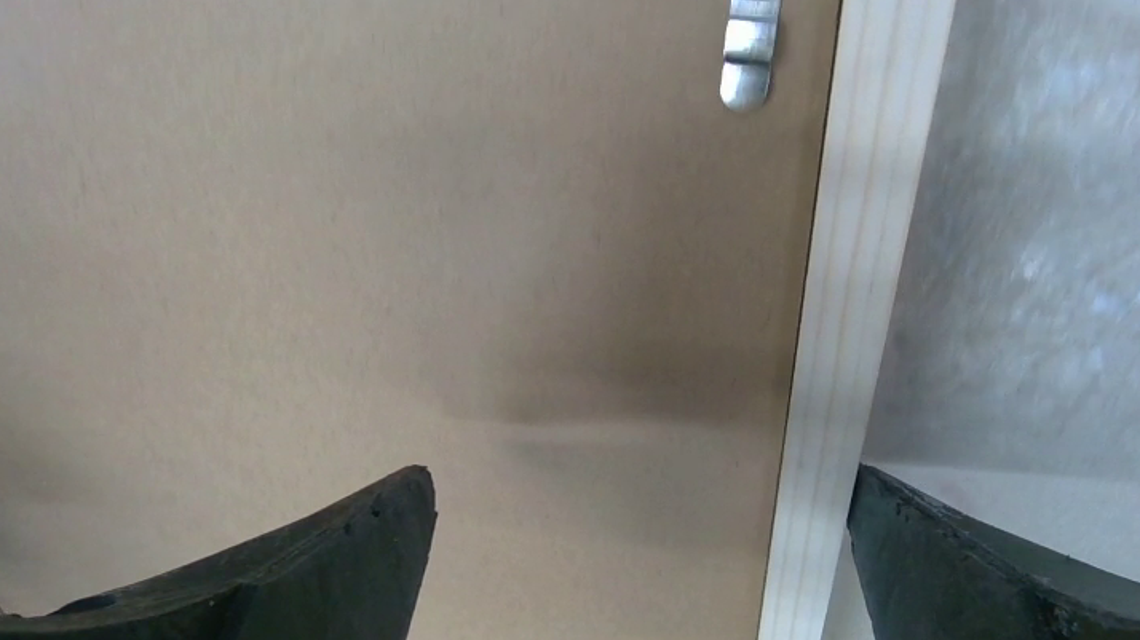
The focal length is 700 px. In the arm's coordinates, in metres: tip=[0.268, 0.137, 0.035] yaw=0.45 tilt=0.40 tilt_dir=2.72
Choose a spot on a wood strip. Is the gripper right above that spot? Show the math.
Wood strip: pixel (899, 2)
Going straight down, the gripper lands at: (660, 433)
Gap right in the picture ≈ 0.039 m
Gap up in the picture ≈ 0.092 m
Picture right, in the arm's axes = (cos(yaw), sin(yaw)) = (cos(0.45), sin(0.45)) = (0.900, 0.435)
Picture up, in the arm's axes = (-sin(yaw), cos(yaw)) = (-0.435, 0.900)
Move = gap right × picture right + gap up × picture up = 0.039 × (0.900, 0.435) + 0.092 × (-0.435, 0.900) = (-0.005, 0.100) m
Target = tip + move = (0.268, 0.137) + (-0.005, 0.100) = (0.263, 0.237) m
Length of the move = √((-0.005)² + 0.100²) = 0.100 m
Lined up (within 0.02 m)? 0.100 ≥ 0.02, so no
